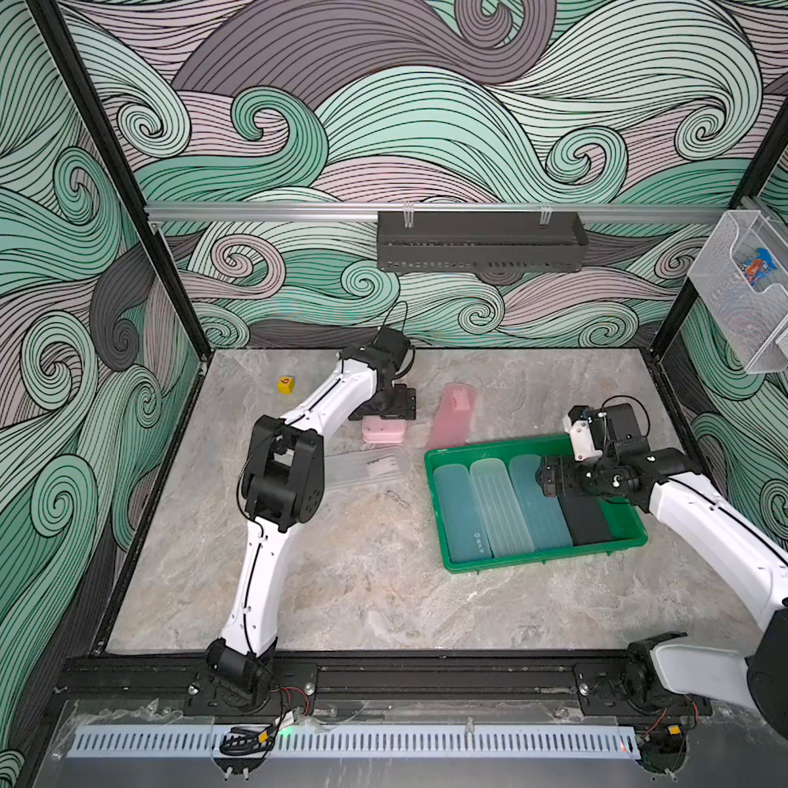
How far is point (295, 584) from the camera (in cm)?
85.7
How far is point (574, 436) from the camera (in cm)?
78.8
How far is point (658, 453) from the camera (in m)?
0.612
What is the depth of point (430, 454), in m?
0.966
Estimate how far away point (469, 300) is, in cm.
117.2
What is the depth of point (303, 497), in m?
0.601
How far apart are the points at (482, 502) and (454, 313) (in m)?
0.488
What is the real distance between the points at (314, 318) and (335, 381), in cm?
57.0
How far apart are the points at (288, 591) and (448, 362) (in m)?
0.647
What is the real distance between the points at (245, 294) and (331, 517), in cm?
57.2
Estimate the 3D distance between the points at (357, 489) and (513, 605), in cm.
36.7
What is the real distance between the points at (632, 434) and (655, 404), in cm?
54.5
